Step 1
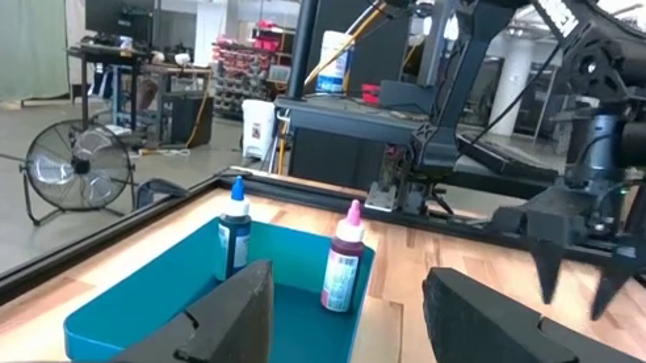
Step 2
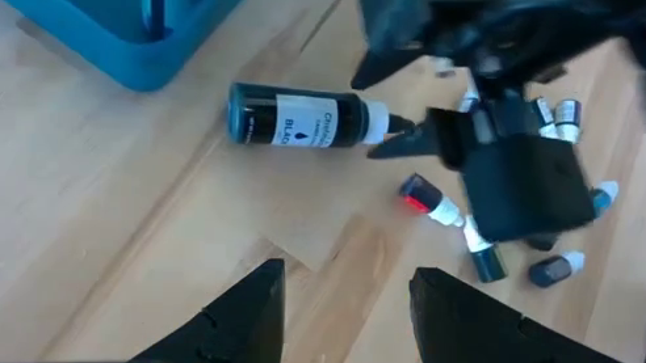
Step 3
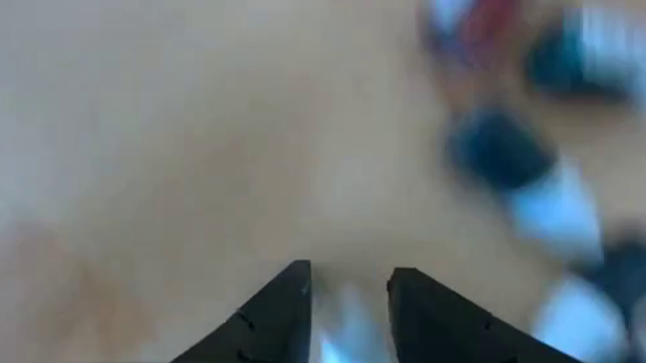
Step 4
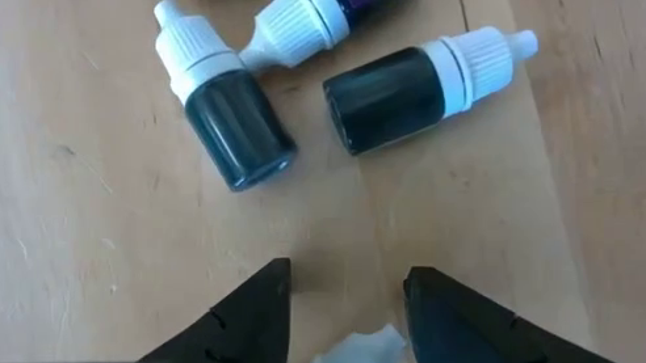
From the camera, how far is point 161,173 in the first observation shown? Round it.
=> 2.8 m.
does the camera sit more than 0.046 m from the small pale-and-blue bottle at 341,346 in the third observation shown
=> Yes.
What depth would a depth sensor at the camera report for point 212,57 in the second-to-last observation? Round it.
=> 0.1 m.
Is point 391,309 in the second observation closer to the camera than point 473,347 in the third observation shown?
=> No.
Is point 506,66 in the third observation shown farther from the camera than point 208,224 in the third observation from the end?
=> No.
